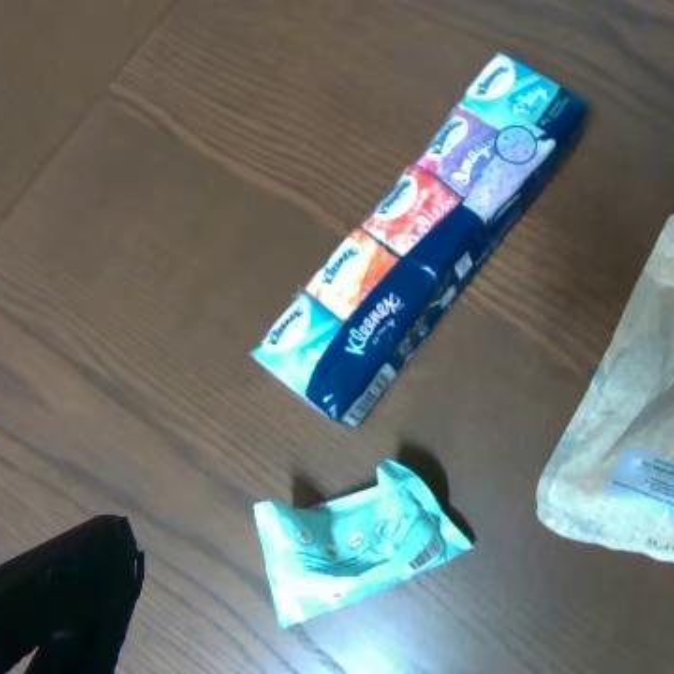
[request] How far off are the gripper fingertips from the blue tissue pack at pixel [442, 221]?
[reply] About 12.2 inches.
[request] What about the teal packet, within 6 inches of the jaw tips?
[reply] no
